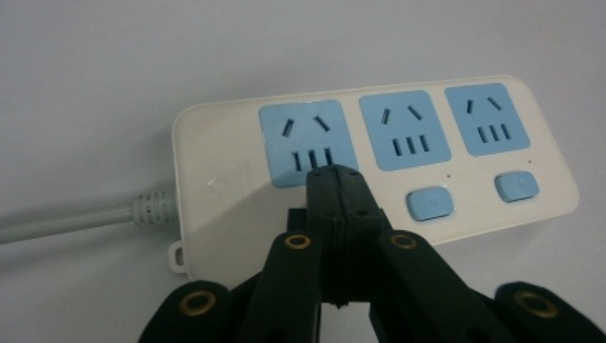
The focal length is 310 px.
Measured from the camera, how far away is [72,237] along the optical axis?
0.416ft

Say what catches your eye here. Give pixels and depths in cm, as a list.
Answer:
- power strip (370, 165): 12.3 cm

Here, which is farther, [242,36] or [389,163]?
[242,36]

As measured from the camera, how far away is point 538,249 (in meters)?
0.159

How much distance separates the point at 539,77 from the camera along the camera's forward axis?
19.6 centimetres

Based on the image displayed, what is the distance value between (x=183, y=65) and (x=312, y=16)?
8.0 cm

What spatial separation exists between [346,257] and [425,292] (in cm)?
2.5

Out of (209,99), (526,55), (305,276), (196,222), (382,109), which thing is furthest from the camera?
(526,55)

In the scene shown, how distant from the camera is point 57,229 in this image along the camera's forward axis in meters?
0.109

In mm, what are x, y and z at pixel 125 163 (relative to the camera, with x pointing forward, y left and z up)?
(140, 81, 4)

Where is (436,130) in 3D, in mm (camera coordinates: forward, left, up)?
(133, -57, 18)

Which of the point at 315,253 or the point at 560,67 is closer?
the point at 315,253

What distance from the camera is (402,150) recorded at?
0.127 metres

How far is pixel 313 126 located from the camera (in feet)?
0.408

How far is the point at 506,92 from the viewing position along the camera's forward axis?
147 millimetres

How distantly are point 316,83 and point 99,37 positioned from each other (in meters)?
0.114

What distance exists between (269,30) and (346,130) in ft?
0.288

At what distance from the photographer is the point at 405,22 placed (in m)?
0.192
